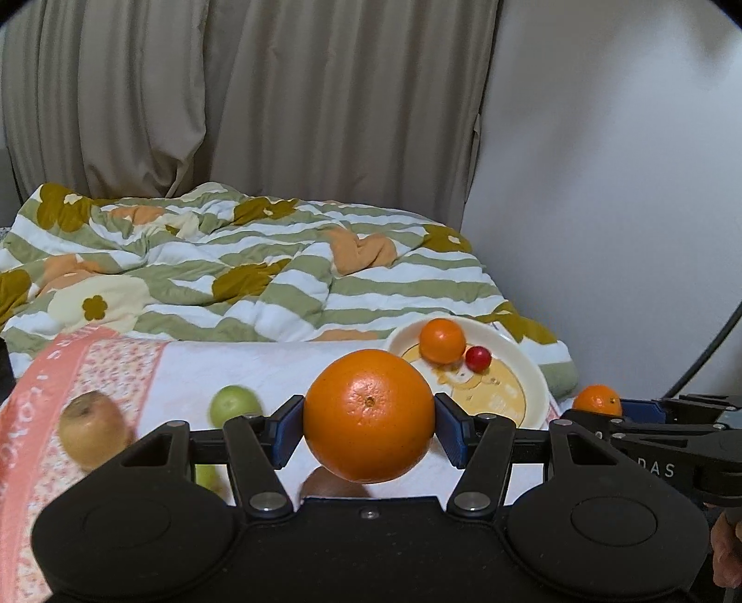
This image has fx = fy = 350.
<question>Which way, left or right in the image, would the large orange at (369, 411) be shoved if the green fruit at (233, 400) were pushed straight into it?
A. left
B. right</question>
<answer>B.</answer>
<question>Towing the green fruit at (233, 400) and the large orange at (369, 411) away from the lens together, is the green fruit at (233, 400) the trailing one?
A. no
B. yes</question>
<answer>A.</answer>
<question>To grab the green fruit at (233, 400) from the side while staying clear of the large orange at (369, 411), approach from its left or right side, camera's view?
A. right
B. left</question>
<answer>B.</answer>
